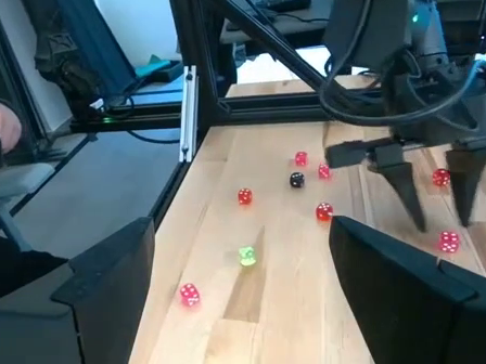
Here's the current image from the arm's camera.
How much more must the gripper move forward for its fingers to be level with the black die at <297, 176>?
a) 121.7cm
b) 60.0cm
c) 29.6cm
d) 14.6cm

c

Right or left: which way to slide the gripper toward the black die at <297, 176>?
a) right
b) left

a

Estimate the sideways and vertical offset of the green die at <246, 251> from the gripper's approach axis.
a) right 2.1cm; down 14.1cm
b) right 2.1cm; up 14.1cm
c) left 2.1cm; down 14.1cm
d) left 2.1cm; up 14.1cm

a

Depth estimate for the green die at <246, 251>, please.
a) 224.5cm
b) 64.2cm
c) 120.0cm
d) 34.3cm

d

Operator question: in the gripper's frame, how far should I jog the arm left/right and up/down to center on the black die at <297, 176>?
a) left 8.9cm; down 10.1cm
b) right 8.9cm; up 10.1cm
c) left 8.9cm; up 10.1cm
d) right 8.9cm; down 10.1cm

d

